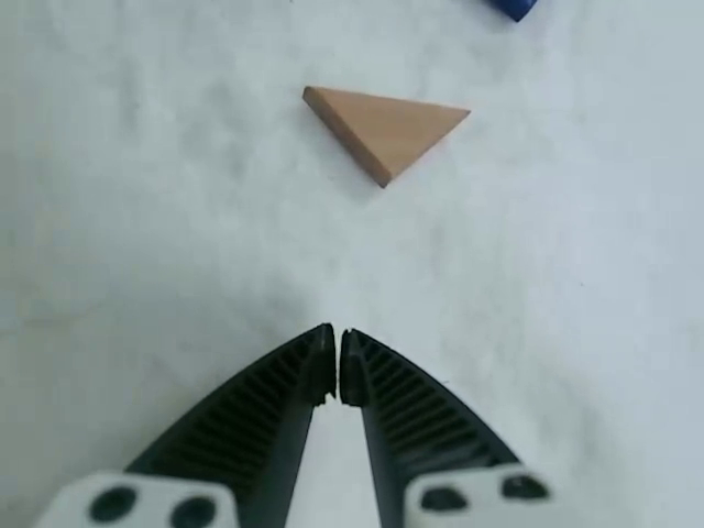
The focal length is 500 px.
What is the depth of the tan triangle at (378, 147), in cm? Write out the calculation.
Actual size ≈ 2.6 cm
Edges: (374, 180), (387, 96)
Apparent size = √((387 − 374)² + (180 − 96)²) = 85 px
Depth = focal length × actual size ÷ apparent size = 500 × 2.6 ÷ 85 = 15.3 cm
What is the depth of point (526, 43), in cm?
17.4
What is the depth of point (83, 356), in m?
0.135
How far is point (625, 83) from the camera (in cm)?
18.1
